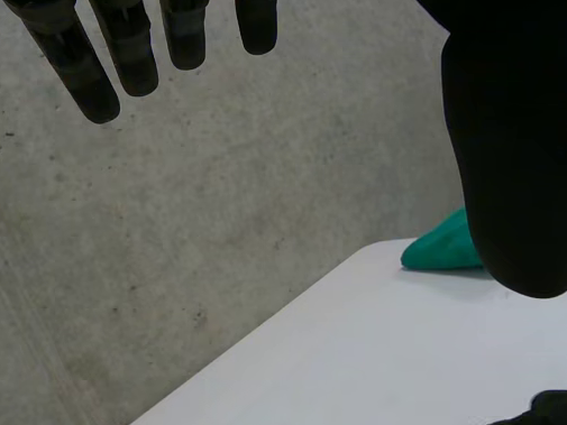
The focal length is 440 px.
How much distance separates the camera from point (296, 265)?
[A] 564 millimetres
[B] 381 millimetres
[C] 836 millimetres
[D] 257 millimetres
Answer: C
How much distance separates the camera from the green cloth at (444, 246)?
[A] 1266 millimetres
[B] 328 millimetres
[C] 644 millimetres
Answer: C
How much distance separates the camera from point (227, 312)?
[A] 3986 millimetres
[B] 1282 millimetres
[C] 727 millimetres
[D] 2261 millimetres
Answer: C
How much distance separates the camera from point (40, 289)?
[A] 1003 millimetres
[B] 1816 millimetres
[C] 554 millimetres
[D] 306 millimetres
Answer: C
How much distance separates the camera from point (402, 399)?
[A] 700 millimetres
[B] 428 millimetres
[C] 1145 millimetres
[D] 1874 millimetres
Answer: B
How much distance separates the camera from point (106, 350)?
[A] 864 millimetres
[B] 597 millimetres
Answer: B
